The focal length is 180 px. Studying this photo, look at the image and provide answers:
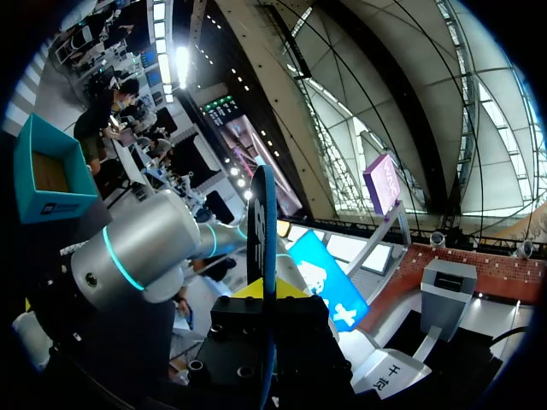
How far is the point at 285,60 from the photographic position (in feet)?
13.09

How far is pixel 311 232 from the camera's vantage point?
4.673 ft

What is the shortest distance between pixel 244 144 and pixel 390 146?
4725mm

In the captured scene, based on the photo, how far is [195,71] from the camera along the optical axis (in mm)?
4681

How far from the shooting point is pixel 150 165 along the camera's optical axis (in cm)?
255.2

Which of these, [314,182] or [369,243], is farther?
[314,182]

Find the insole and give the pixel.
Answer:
[267, 231]

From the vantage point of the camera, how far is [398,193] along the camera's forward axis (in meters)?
2.00

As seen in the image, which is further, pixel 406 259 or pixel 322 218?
pixel 322 218

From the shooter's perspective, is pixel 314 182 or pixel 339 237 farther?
pixel 314 182

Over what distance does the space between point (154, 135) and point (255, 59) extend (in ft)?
12.27

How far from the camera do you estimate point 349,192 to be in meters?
5.32

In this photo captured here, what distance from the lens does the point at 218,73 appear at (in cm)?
508.4

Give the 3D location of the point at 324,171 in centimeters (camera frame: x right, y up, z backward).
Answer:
(180.8, 131.2, -596.1)

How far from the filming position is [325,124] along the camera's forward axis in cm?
495.3

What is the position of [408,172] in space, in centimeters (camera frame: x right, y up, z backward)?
(327.7, 87.0, -335.1)

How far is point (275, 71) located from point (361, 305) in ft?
19.93

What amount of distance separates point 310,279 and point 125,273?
1.38m
